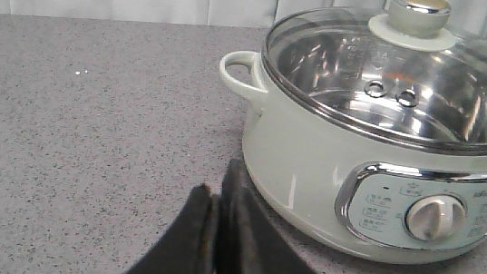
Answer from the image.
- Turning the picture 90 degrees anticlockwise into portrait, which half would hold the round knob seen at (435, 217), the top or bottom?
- Top
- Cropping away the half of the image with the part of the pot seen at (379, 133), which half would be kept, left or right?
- Left
